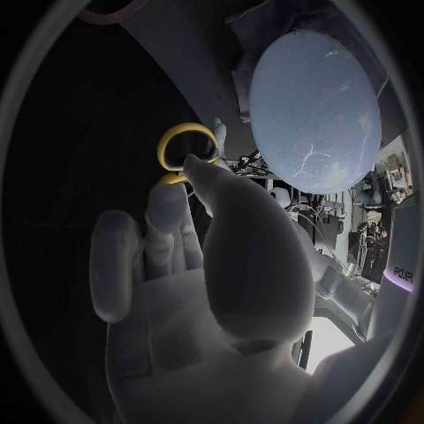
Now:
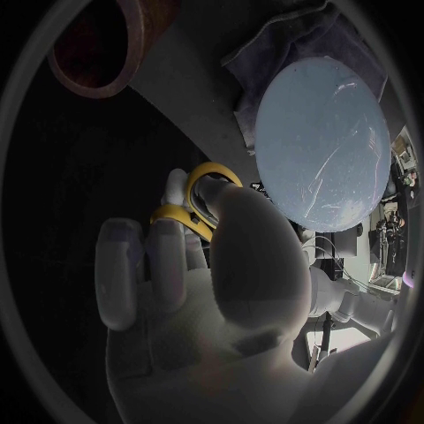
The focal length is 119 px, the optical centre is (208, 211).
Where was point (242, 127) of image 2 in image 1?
[238, 90]
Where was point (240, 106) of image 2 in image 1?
[239, 67]
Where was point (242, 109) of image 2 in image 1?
[240, 71]
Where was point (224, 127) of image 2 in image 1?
[220, 88]
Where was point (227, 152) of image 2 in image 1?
[220, 116]
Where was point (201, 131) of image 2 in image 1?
[196, 88]
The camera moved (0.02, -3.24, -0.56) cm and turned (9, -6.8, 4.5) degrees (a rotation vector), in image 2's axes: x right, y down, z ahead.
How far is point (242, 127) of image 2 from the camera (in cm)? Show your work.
In image 1: (238, 90)
Lens distortion: too large to triangulate
Depth ≈ 22.1 cm
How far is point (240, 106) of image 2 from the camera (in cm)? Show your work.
In image 1: (239, 67)
Lens distortion: too large to triangulate
Depth ≈ 17.2 cm
